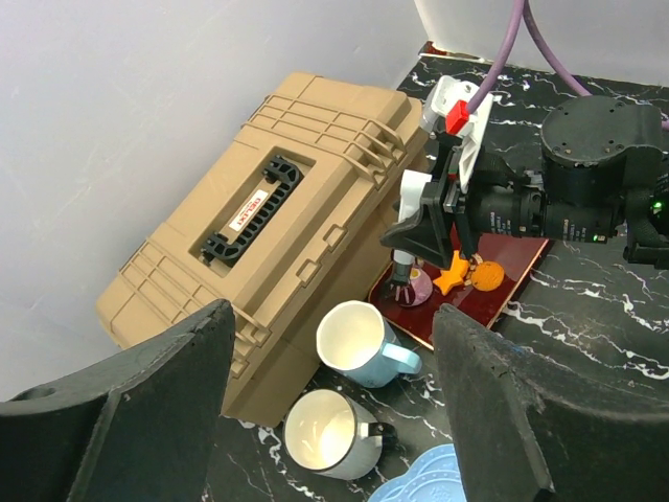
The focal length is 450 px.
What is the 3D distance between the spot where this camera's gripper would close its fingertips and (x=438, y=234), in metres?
0.26

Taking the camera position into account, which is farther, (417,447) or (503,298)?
(503,298)

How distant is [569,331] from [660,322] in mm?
91

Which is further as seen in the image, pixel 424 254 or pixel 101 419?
pixel 424 254

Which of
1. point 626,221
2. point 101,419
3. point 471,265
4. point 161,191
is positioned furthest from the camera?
point 161,191

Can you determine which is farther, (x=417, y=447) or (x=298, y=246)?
(x=417, y=447)

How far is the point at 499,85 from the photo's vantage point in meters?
0.76

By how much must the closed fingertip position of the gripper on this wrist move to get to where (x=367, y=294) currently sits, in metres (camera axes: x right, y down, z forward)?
(0.048, 0.042, 0.490)

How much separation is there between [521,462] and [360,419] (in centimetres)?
42.6

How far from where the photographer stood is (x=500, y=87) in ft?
2.48

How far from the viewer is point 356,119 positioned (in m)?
0.53

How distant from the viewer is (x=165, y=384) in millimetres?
93

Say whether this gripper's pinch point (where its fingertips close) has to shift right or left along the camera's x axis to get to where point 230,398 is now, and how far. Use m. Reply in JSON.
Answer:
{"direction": "left", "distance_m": 0.108}

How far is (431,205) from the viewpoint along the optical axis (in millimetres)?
365

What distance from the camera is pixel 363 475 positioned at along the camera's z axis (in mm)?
530

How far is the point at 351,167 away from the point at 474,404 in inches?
16.44

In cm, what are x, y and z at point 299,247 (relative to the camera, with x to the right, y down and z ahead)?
(-3.8, -0.4, 49.1)

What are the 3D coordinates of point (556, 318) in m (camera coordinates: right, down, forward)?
(0.264, 0.080, 0.531)

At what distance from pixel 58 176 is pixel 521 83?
2.289 feet

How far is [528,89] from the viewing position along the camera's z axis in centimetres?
72.8

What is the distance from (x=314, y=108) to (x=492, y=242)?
11.69 inches

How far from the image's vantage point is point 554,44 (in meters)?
0.72

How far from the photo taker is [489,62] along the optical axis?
83.8 centimetres

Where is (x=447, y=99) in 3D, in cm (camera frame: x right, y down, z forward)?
(8.4, -11.1, 33.3)

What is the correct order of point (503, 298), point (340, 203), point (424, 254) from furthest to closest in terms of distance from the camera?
point (503, 298) > point (340, 203) > point (424, 254)

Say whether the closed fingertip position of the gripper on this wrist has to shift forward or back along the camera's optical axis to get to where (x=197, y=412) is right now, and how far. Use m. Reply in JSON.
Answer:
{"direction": "back", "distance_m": 0.037}

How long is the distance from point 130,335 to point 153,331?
36mm
